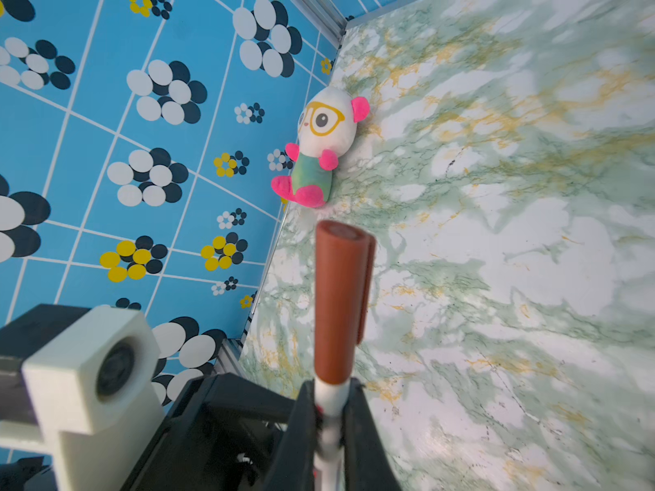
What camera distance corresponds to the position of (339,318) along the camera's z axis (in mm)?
63

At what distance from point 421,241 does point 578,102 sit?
195mm

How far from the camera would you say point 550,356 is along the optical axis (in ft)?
0.799

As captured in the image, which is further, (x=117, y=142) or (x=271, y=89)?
(x=271, y=89)

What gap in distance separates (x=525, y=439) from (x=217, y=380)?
0.871ft

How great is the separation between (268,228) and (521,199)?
1.639ft

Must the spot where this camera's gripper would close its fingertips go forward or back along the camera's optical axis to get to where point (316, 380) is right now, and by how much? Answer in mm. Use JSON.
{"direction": "back", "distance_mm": 20}

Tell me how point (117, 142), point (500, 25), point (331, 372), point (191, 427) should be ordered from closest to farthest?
point (331, 372)
point (191, 427)
point (500, 25)
point (117, 142)

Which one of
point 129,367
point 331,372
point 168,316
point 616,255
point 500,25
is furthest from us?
point 168,316

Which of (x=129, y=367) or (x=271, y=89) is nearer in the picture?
(x=129, y=367)

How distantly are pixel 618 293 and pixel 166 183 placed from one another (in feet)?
1.997

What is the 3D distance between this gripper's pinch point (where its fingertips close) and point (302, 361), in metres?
0.390

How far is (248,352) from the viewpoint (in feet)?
1.882

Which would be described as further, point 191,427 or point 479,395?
point 479,395

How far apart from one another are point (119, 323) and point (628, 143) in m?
0.378

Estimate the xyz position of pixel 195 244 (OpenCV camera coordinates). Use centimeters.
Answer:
(-26.9, -0.3, 55.5)

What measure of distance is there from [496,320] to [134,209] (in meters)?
0.558

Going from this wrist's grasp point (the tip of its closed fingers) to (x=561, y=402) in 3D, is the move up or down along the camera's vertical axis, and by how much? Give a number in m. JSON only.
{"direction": "down", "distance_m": 0.075}

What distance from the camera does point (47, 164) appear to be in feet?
1.285

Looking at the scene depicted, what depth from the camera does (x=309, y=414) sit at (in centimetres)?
7.4

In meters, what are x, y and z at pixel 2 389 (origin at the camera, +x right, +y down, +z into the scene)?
(-0.097, 0.040, 0.082)

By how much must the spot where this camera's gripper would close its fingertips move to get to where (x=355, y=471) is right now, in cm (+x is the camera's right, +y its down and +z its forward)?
(0.8, -0.2, -3.5)

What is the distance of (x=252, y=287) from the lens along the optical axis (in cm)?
66.9

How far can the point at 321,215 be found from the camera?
494 mm

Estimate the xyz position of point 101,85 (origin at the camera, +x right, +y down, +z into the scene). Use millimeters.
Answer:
(-341, -227, 403)

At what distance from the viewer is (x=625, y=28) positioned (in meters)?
0.248

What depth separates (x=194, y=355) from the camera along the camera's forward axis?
0.625 m
